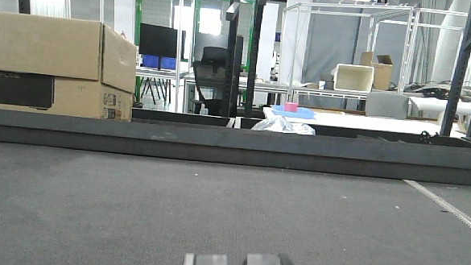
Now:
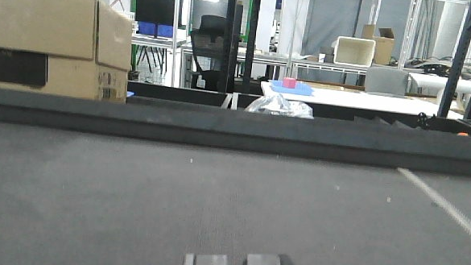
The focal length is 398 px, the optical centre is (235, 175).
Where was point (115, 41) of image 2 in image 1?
[120, 64]
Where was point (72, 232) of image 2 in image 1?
[77, 238]
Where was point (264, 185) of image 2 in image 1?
[270, 195]
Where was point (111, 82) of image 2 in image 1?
[116, 103]
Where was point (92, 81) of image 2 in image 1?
[97, 102]
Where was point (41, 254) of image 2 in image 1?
[46, 259]
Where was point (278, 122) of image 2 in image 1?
[282, 137]
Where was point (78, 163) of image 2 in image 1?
[83, 178]
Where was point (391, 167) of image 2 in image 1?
[398, 179]
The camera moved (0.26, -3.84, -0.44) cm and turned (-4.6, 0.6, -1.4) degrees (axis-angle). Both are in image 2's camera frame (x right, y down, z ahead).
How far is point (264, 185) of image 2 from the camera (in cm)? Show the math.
In image 1: (270, 195)
Lens distortion: small
Without the rotation = (270, 195) rotated by (4.6, -0.6, 1.4) degrees = (266, 164)
Shift in y = 164 − 185 = -21 px
Pixels from centre = 164 − 175 = -11 px
Depth = (focal length × move down − pixels from centre × move ahead) / shift = (398 × (-3.84) − (-11) × (-0.44)) / (-21) = (-1528.32 − 4.84) / (-21) = -1533.16 / (-21) = 73.0 cm
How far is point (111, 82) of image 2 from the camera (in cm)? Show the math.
In image 1: (116, 103)
Lens distortion: small
Without the rotation = (116, 103) rotated by (4.6, -0.6, 1.4) degrees = (111, 66)
Shift in y = 66 − 82 = -16 px
Pixels from centre = 66 − 175 = -109 px
Depth = (focal length × move down − pixels from centre × move ahead) / shift = (398 × (-3.84) − (-109) × (-0.44)) / (-16) = (-1528.32 − 47.96) / (-16) = -1576.28 / (-16) = 98.5 cm
